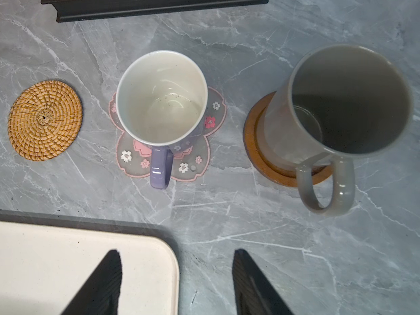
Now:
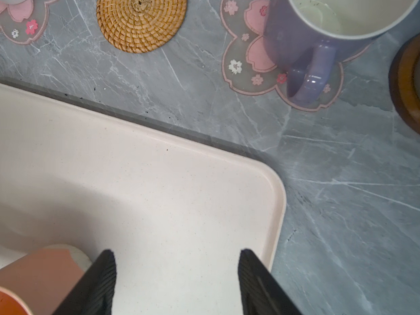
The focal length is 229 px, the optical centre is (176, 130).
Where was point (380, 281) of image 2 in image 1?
out of view
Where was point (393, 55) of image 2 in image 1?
[243, 123]
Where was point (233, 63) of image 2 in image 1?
[124, 153]
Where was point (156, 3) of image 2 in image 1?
[57, 115]
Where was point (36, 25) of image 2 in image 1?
out of view
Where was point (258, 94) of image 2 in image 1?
[148, 175]
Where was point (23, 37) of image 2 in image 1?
out of view
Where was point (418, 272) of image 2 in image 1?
[299, 304]
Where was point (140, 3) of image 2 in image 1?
[44, 117]
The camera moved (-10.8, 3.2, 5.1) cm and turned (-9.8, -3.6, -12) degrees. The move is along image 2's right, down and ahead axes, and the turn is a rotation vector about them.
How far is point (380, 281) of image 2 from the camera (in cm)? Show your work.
Same point in image 1: out of view, so can't triangulate
Depth by eye ≈ 20.9 cm
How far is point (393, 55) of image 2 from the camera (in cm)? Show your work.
Same point in image 1: (243, 123)
Lens distortion: small, but non-square pixels can throw off triangulation
Depth by eye ≈ 22.5 cm
